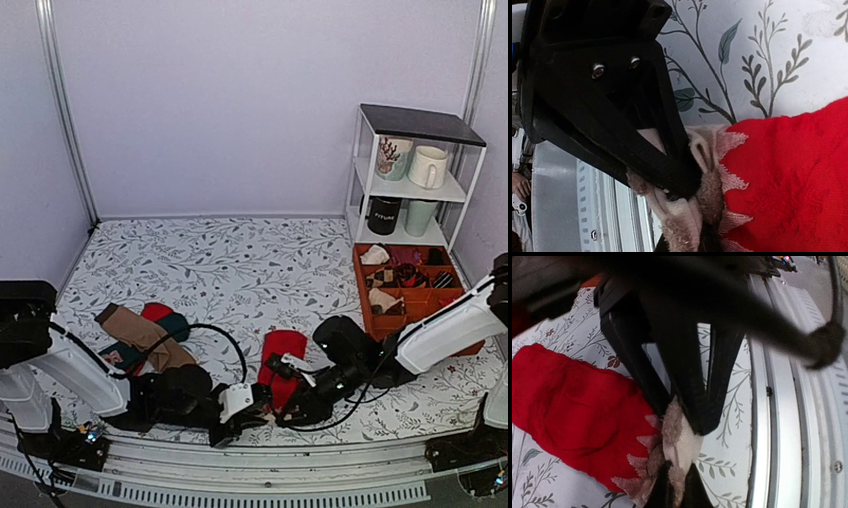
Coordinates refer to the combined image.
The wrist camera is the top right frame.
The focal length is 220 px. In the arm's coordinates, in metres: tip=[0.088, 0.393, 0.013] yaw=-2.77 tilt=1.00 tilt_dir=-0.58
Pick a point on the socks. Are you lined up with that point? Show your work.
Socks: at (815, 191)
Spot straight below the gripper: (703, 228)
Error right in the picture ≈ 0.057 m
Error up in the picture ≈ 0.016 m
Picture right, in the arm's axes = (cos(yaw), sin(yaw)) = (cos(-2.77), sin(-2.77)) = (-0.932, -0.363)
Picture up, in the arm's axes = (-sin(yaw), cos(yaw)) = (0.363, -0.932)
Move = error right * picture right + error up * picture up = 0.057 * (-0.932, -0.363) + 0.016 * (0.363, -0.932) = (-0.047, -0.036) m
Goal = tip + move = (0.088, 0.393) + (-0.047, -0.036) = (0.041, 0.357) m
Distance to move = sqrt((-0.047)^2 + (-0.036)^2) = 0.059 m
Lined up (within 0.02 m)? 0.059 >= 0.02, so no
